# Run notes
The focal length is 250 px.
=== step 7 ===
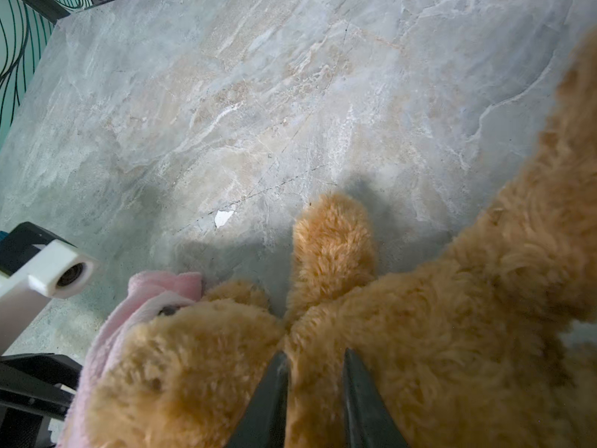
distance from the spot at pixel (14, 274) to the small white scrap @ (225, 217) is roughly 0.133 metres
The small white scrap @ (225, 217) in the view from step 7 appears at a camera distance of 0.233 metres.
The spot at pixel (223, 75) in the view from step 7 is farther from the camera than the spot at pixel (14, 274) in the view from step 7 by 0.109 metres.
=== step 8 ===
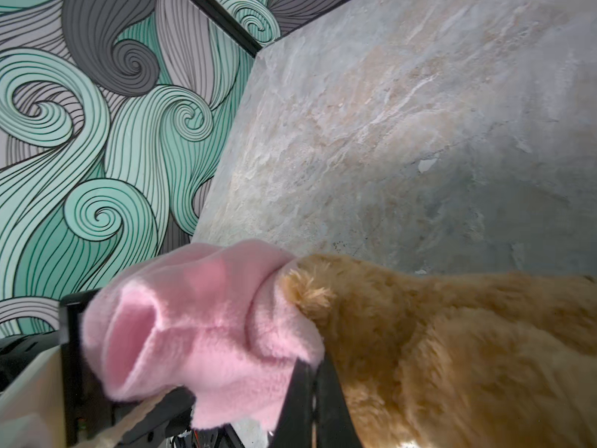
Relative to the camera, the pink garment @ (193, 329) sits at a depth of 0.106 metres.
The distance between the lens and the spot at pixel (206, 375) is 0.107 metres.
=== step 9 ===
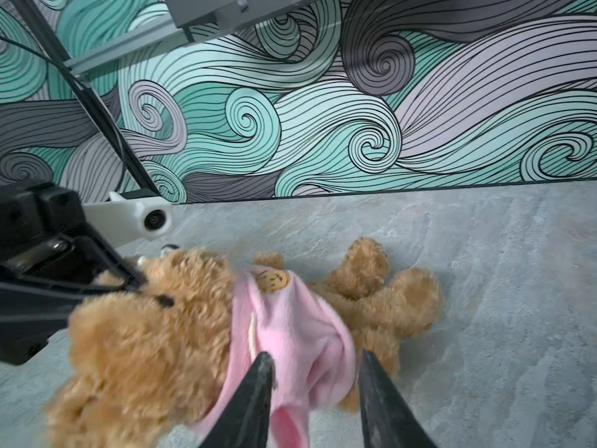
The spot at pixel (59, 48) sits 0.674 metres from the camera.
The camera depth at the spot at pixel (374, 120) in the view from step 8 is 0.345 metres.
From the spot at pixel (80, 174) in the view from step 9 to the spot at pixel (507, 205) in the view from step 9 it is 0.996 metres.
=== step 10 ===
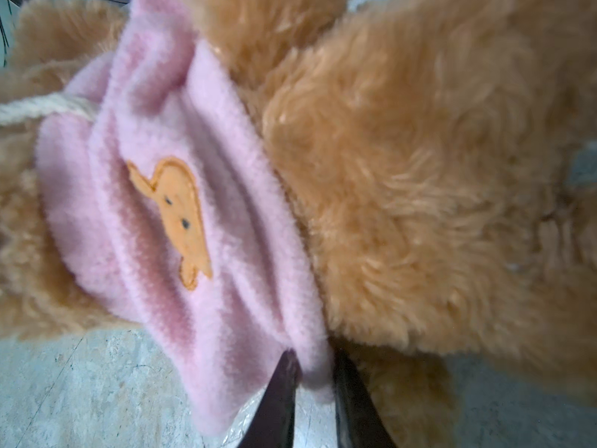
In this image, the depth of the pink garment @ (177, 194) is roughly 0.076 metres.
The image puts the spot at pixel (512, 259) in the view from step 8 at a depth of 0.200 metres.
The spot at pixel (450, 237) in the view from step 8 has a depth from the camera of 0.238 metres.
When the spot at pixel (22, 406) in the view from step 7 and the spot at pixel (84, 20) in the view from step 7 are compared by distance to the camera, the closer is the spot at pixel (22, 406) in the view from step 7.
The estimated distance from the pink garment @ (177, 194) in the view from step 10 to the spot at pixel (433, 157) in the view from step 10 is 0.070 metres.
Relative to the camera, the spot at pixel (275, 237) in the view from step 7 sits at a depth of 0.205 metres.
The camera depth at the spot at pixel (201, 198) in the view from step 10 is 0.073 metres.
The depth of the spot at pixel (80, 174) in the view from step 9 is 0.719 metres.
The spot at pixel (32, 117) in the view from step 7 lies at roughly 0.468 metres from the camera.
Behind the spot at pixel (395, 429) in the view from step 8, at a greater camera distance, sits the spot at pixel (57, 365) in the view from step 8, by 0.029 metres.
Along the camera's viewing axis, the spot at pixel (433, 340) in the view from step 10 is 0.072 metres out.
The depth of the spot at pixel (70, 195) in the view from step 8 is 0.560 metres.
